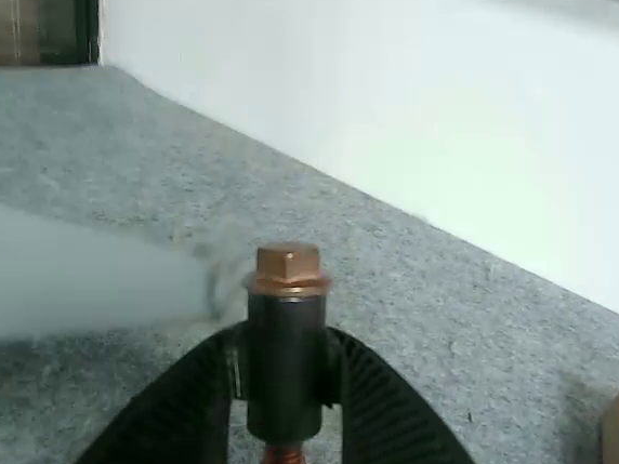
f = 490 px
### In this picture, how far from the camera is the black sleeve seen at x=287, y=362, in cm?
about 11.3 centimetres

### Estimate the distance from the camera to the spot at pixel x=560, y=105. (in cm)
about 40.0 centimetres

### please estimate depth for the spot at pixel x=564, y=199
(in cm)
about 41.9 centimetres

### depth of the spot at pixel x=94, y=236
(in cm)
about 35.9 centimetres

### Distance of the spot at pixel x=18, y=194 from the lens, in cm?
about 38.2 centimetres

